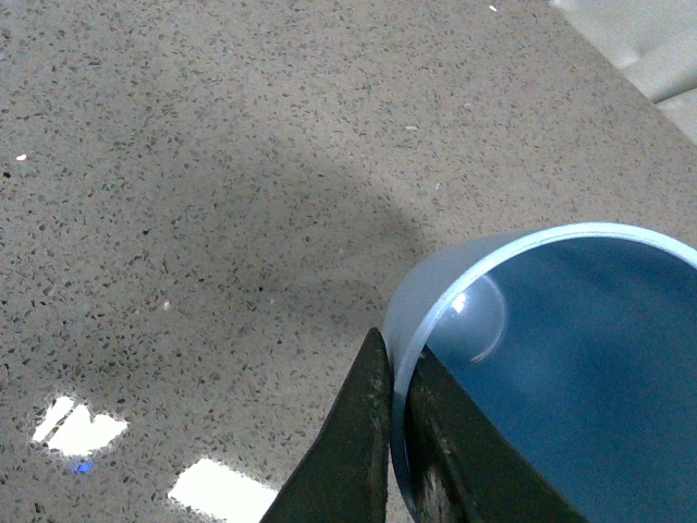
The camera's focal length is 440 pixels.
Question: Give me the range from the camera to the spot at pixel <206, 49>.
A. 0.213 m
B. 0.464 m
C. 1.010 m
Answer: A

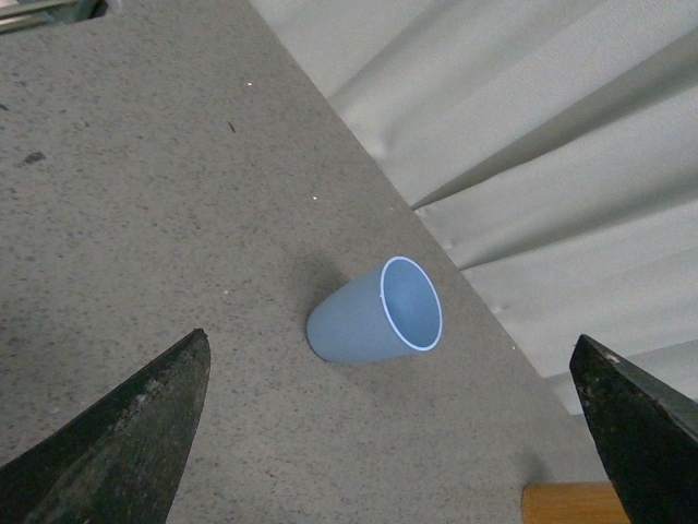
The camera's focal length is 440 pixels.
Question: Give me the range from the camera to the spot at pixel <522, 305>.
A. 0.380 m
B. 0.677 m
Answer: B

